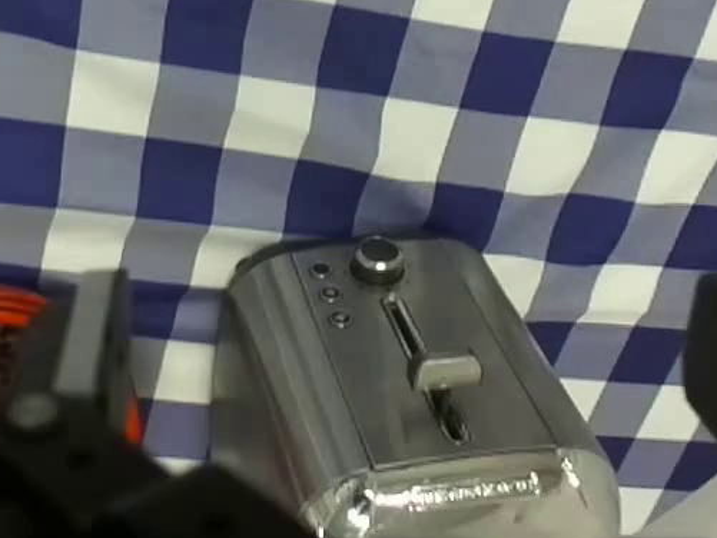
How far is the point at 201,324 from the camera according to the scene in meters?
0.593

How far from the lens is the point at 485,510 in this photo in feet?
1.505

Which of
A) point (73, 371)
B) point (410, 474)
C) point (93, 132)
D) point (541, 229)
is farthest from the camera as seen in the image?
point (541, 229)

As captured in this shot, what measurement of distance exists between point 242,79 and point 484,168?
15.0 centimetres

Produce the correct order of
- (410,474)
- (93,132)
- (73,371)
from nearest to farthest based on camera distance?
(73,371) < (410,474) < (93,132)

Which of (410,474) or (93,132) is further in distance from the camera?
(93,132)

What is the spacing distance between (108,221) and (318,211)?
115 mm

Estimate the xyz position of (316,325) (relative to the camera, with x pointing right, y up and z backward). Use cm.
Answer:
(-2.1, -2.7, -51.7)

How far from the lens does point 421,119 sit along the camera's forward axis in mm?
562

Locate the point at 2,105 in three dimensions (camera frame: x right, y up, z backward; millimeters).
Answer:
(-172, 79, -488)

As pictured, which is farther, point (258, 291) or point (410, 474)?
point (258, 291)

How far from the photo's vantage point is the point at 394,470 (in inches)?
17.81

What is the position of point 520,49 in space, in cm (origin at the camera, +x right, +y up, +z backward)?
(8.3, 11.5, -55.6)

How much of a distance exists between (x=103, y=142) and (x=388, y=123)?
150 mm

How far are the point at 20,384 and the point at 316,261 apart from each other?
1.418ft

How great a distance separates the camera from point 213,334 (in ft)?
1.968

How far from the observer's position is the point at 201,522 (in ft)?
0.304

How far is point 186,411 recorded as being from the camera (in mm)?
624

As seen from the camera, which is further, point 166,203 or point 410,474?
point 166,203

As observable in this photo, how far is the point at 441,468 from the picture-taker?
45.4 centimetres

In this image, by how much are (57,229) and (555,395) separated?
0.258m

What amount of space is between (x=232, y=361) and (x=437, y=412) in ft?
0.442

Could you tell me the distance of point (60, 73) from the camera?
48.7cm
